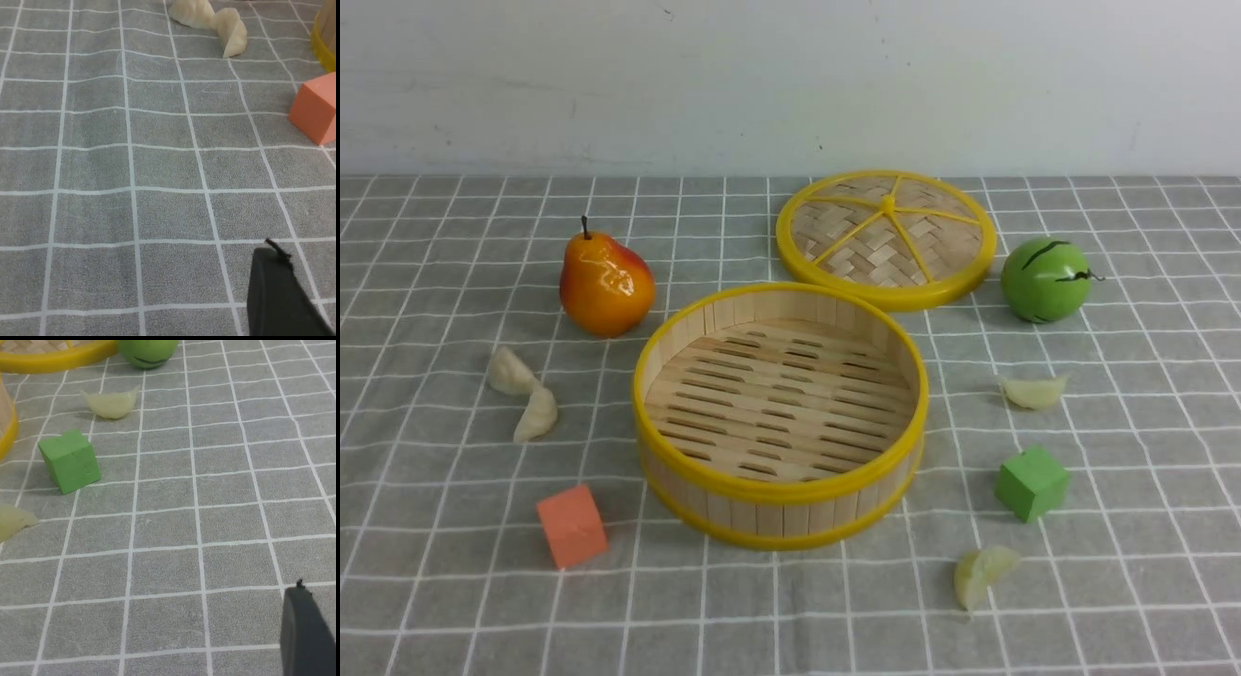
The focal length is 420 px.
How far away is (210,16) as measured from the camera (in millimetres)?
441

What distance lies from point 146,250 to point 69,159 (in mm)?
87

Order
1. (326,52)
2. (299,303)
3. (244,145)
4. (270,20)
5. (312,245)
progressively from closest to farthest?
(299,303) < (312,245) < (244,145) < (326,52) < (270,20)

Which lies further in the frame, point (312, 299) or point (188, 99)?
point (188, 99)

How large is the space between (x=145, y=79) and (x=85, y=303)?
20.6 centimetres

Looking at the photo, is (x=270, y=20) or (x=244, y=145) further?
(x=270, y=20)

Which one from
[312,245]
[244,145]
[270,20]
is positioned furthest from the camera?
[270,20]

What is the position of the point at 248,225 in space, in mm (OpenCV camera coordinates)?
(50, 35, 262)

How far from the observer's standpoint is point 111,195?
26.3 centimetres

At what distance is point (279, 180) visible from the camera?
29.9cm

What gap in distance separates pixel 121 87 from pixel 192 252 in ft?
0.531

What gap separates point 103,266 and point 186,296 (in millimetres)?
48

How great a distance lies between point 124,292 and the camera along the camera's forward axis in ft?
0.730

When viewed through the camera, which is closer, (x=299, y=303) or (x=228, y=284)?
(x=299, y=303)

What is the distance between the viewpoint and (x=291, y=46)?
0.433 meters

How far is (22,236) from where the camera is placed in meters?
0.237

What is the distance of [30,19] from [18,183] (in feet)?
0.704

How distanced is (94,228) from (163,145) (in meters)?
0.086

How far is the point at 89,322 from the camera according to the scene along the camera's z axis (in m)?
0.209

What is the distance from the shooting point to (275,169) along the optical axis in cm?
30.6

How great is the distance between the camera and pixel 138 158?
0.292m

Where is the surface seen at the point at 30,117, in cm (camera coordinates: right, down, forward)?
(-10.1, -3.7, 30.8)

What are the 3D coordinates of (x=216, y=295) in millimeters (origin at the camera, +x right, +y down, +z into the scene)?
(26, 69, 228)
